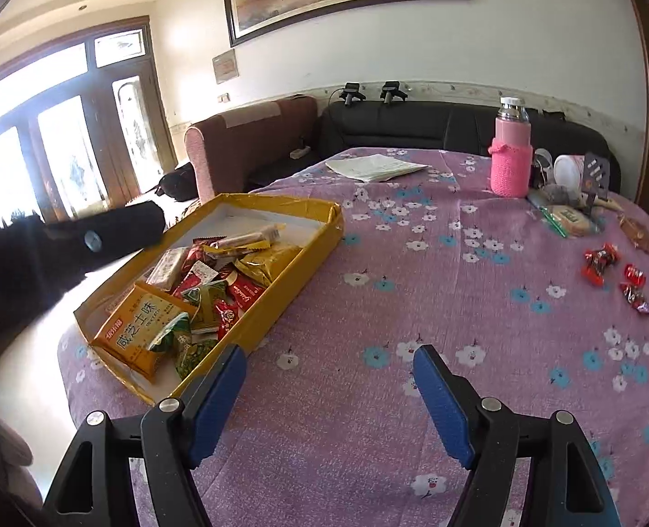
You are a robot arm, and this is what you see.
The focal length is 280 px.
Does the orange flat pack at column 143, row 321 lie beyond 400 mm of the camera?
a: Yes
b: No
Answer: b
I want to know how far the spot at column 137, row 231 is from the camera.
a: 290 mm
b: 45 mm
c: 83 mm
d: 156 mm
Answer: c
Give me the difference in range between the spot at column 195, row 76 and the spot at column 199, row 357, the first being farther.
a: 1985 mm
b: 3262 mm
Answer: a
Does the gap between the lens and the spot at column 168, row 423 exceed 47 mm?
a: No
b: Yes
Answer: b
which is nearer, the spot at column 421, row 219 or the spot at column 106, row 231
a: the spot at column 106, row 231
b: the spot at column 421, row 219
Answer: a
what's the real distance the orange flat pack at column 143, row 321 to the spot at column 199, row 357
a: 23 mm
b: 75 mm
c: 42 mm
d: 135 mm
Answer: b
